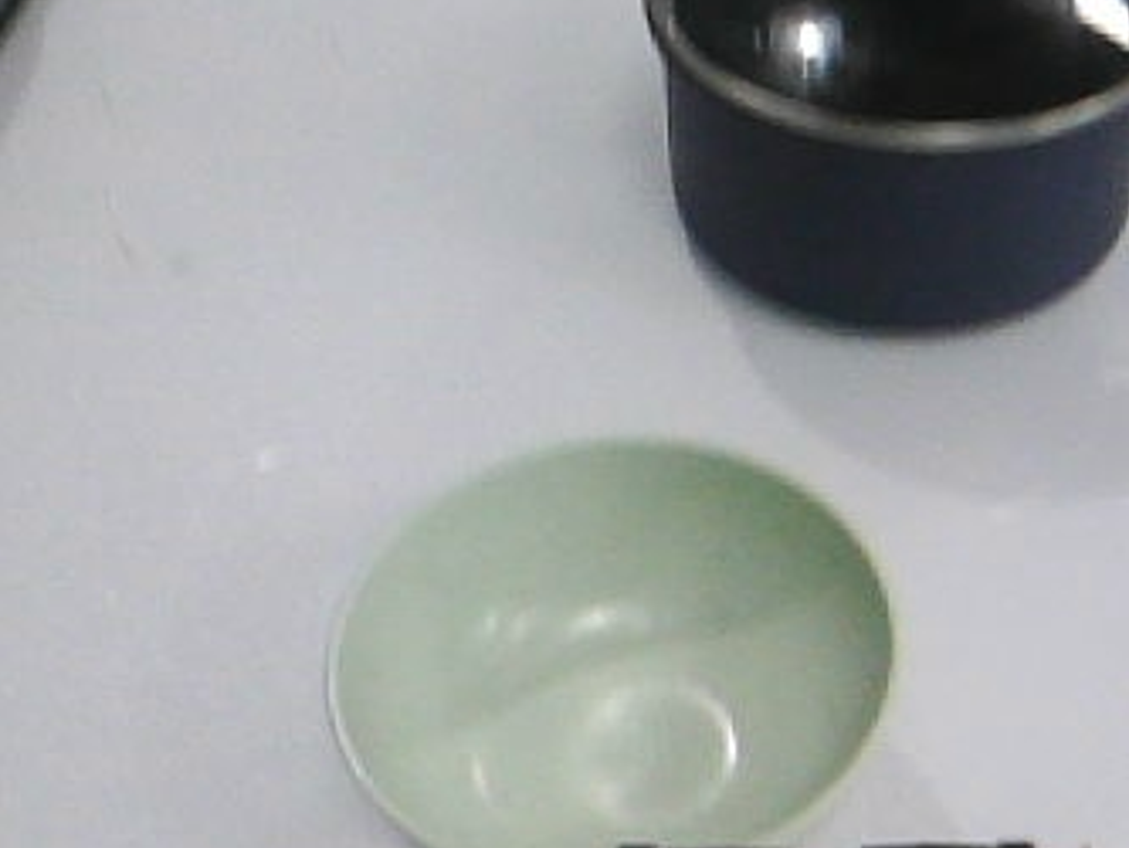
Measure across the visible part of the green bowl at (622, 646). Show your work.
Physical span ≈ 13.6 cm
Edges: (337, 730), (883, 594)
Apparent span = √((883 − 337)² + (730 − 594)²) = 563 px
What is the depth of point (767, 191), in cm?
51.3
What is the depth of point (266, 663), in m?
0.461
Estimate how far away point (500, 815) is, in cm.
43.2
